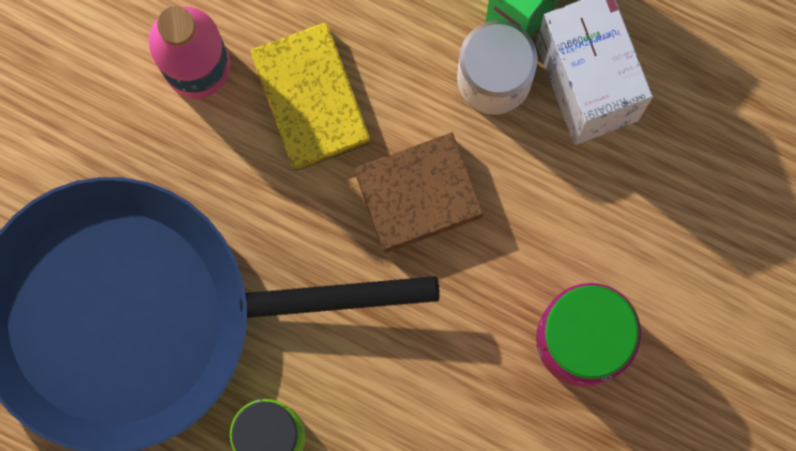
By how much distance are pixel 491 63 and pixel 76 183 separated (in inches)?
14.90

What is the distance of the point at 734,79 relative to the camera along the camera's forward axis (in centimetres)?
260.1

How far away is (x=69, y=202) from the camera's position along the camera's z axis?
8.423ft

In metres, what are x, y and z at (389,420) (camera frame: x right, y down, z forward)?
(-0.008, 0.171, 2.576)

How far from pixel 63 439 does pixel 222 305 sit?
18.1 cm

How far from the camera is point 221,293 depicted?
2574 mm

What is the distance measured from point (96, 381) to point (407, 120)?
1.172 ft

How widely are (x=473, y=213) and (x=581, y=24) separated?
0.691 ft

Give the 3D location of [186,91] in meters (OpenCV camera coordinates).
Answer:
(-0.184, -0.117, 2.558)

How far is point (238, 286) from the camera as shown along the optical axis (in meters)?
2.54

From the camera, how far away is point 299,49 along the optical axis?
8.451 feet

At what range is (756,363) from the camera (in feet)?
8.46

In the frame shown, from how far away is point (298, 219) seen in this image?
8.503 ft

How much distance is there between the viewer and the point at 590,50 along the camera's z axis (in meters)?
2.44
